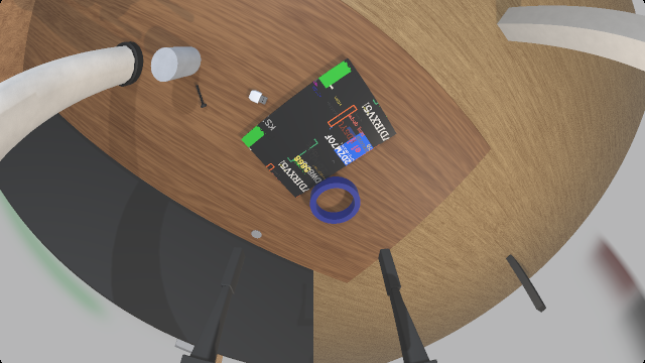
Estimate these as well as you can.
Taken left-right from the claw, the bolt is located 0.201 meters to the left.
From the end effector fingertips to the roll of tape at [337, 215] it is 0.324 meters.
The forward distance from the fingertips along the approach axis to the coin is 0.279 meters.
